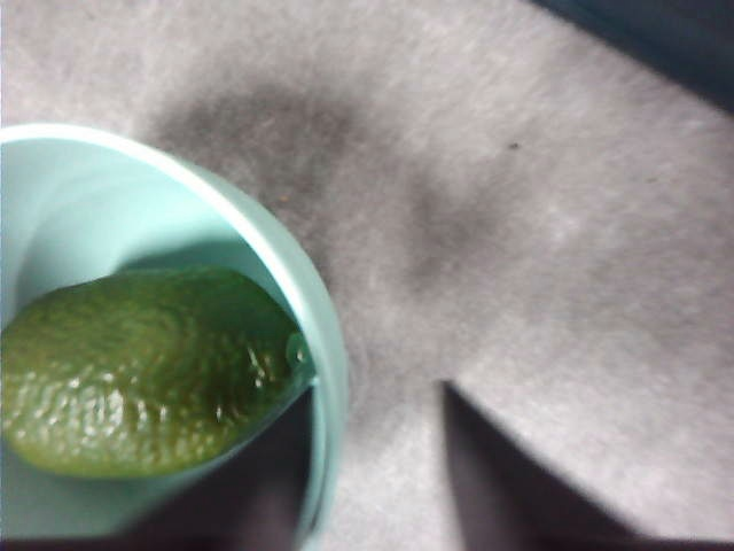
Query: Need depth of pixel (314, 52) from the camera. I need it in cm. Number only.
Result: 14.6
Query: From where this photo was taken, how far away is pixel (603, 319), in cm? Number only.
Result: 14.1
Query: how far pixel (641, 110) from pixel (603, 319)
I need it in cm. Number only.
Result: 5.4
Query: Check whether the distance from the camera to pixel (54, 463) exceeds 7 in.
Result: Nope.
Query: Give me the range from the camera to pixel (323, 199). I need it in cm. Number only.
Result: 15.3
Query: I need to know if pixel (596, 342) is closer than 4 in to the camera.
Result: Nope.
